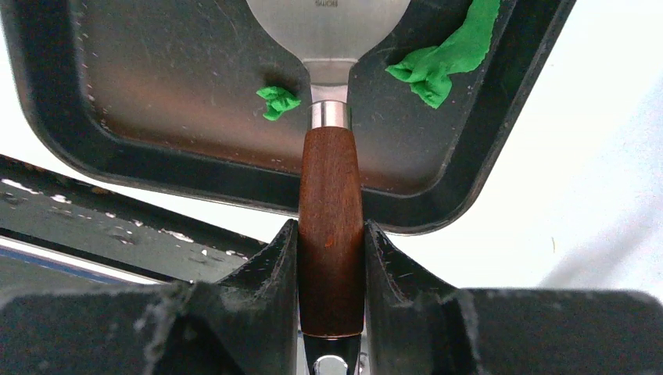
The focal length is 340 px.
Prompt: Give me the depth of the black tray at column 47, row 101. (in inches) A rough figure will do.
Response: 7 in

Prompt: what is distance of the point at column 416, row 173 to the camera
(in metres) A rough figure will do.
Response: 0.21 m

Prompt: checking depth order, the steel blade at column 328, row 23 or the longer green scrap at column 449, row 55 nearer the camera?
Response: the steel blade

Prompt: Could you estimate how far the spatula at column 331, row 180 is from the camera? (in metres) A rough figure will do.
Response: 0.12 m

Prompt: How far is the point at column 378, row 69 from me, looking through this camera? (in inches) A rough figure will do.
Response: 7 in

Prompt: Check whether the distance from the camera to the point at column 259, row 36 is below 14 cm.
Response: no

